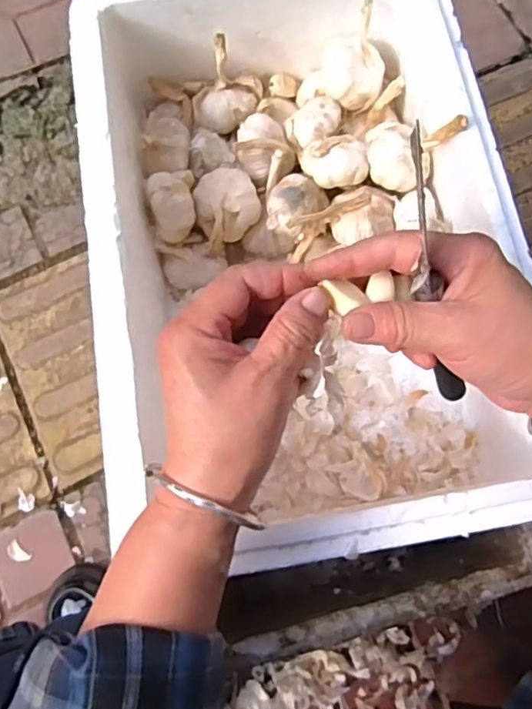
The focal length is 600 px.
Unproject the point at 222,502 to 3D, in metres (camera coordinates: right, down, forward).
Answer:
(-0.018, 0.064, 0.266)

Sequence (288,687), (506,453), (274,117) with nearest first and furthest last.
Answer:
1. (506,453)
2. (274,117)
3. (288,687)

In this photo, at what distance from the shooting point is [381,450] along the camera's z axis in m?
0.503

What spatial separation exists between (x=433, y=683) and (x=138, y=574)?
60.1 centimetres

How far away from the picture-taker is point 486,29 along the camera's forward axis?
916 mm

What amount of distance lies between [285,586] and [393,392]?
0.871ft

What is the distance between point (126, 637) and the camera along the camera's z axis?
255 millimetres

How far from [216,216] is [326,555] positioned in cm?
28.4

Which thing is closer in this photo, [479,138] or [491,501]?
[491,501]

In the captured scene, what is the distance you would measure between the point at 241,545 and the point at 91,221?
0.234 m

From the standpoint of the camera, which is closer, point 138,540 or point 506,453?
point 138,540

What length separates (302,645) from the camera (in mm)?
503

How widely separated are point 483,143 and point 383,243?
18.5cm

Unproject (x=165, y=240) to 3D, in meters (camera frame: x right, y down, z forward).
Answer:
(-0.084, -0.097, 0.511)

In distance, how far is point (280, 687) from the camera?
2.375 ft

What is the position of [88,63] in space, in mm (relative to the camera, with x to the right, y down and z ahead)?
(-130, -215, 440)

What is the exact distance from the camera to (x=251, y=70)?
53.8 cm

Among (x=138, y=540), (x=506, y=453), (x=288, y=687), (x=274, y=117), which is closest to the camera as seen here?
(x=138, y=540)

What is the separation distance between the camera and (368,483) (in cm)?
48.6

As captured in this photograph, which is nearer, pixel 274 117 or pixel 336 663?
pixel 274 117

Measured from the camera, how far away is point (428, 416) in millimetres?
511

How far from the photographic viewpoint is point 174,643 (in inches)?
10.28

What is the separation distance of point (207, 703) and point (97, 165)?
13.15 inches
